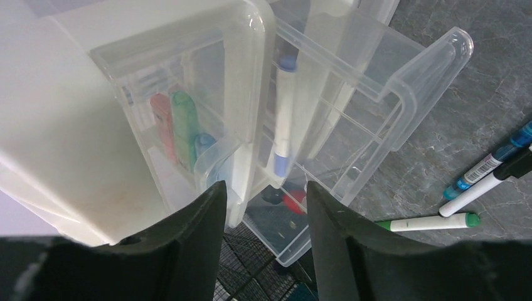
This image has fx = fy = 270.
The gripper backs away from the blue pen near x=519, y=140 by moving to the left.
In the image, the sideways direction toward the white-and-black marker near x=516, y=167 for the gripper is right.
